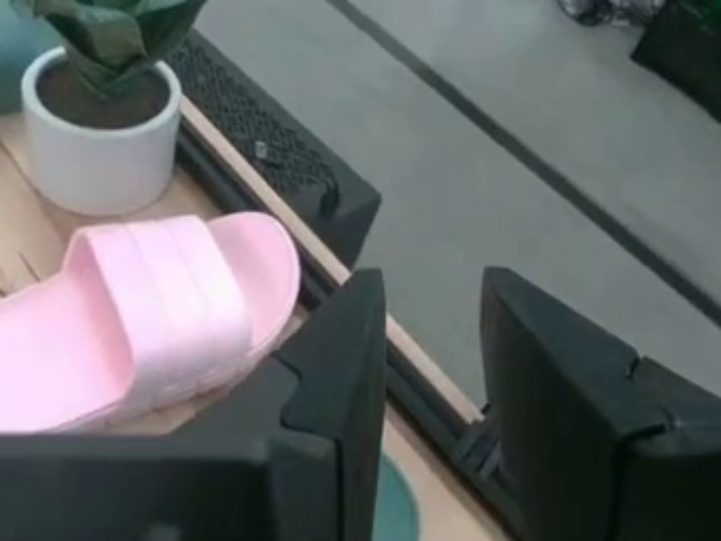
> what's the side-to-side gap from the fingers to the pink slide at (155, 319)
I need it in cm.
11.8 cm left
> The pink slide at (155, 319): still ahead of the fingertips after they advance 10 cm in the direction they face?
yes
